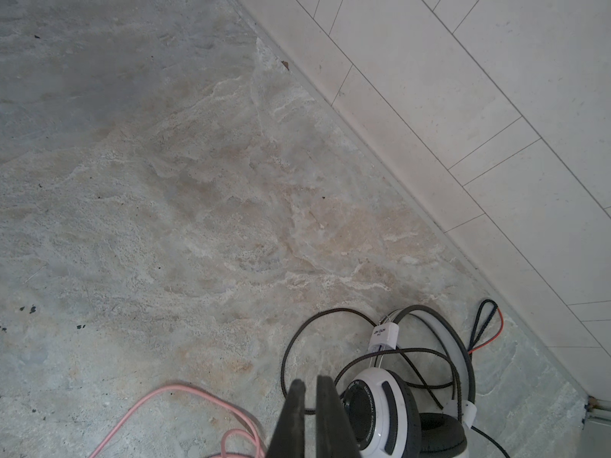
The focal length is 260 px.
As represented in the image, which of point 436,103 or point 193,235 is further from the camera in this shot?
point 436,103

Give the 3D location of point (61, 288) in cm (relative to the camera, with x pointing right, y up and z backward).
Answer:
(-26.8, -6.1, -28.5)

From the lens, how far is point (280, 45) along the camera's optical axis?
0.530 m

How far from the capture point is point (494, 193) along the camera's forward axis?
1.380 ft

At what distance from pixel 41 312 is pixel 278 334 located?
25.7 centimetres

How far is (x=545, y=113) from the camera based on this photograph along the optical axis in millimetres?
326

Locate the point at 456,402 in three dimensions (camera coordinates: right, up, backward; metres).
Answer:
(0.218, -0.235, -0.352)

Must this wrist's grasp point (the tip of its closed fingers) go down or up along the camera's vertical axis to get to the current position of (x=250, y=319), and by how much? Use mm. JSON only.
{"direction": "down", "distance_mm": 56}

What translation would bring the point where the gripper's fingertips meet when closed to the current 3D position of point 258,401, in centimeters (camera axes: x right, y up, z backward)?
(-5.8, -14.3, -21.6)

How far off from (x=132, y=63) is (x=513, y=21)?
50.2 cm

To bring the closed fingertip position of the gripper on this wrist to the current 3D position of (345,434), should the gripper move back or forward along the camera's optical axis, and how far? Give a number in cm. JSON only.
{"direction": "back", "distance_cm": 2.7}

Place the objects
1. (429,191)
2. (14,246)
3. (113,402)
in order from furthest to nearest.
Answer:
(429,191), (14,246), (113,402)

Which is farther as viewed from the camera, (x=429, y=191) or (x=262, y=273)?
(x=429, y=191)

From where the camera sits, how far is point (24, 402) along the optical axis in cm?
24.6

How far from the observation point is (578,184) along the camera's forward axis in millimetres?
341

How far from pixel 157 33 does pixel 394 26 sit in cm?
36.6

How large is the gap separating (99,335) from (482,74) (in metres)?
0.554

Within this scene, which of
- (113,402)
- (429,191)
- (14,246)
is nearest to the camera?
(113,402)

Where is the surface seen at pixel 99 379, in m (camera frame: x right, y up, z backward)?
(-0.218, -0.149, -0.269)

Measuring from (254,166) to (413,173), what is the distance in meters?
0.302

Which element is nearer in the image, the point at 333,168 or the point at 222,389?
the point at 222,389

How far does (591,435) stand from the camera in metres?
0.478

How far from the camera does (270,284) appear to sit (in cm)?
35.8

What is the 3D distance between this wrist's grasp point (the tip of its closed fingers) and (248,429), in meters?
0.272

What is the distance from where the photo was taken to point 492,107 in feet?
1.183

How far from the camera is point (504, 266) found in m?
0.478

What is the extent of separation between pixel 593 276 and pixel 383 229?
12.78 inches
